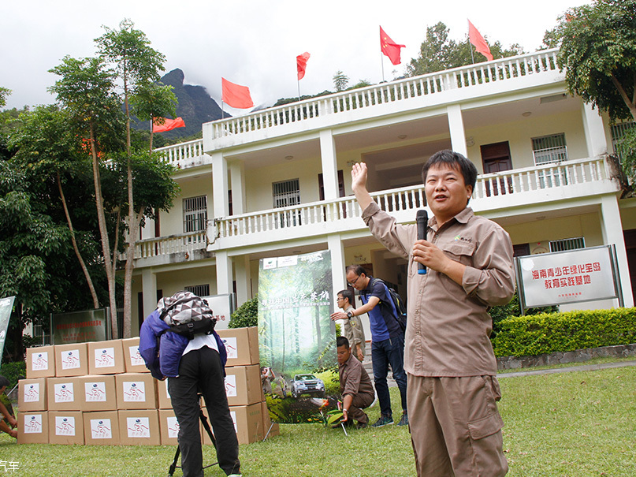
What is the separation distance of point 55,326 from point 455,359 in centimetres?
1461

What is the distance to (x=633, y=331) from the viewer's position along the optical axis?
9372 mm

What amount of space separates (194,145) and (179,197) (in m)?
2.50

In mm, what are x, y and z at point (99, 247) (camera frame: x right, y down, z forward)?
(-6646, 263, 15433)

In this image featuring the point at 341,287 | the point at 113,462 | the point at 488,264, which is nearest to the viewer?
the point at 488,264

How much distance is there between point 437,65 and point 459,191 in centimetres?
2795

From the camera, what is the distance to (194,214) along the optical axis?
19284 millimetres

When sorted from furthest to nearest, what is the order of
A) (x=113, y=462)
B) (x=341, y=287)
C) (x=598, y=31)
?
(x=341, y=287), (x=598, y=31), (x=113, y=462)

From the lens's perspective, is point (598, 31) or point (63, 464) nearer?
point (63, 464)

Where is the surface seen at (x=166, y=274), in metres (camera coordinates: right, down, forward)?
(-5.75, 1.38, 19.21)

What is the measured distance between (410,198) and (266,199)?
5376 mm

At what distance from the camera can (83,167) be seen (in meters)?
14.4

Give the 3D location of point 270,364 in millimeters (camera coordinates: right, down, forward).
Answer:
(-556, 1484, 5932)

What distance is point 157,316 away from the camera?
4.11 meters

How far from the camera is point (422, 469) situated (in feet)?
6.49

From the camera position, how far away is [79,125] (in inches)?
541

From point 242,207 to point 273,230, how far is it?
2.19m

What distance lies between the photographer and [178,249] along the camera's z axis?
17269mm

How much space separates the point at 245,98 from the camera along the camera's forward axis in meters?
17.5

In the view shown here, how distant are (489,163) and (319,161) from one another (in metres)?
5.64

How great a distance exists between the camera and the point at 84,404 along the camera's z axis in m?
6.27

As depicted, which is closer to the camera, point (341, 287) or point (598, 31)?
point (598, 31)

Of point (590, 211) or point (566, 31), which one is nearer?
point (566, 31)
